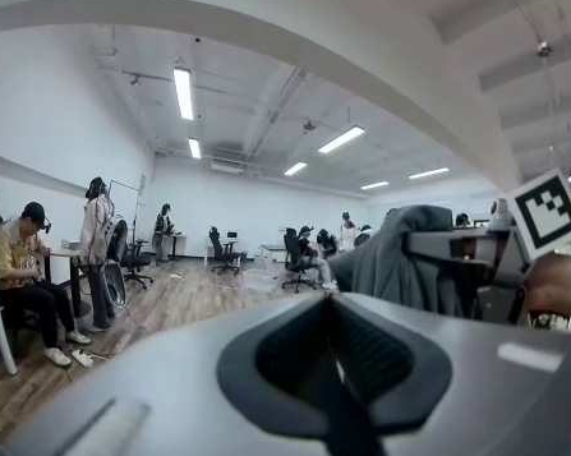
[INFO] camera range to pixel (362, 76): 0.95 m
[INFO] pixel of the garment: (399, 254)
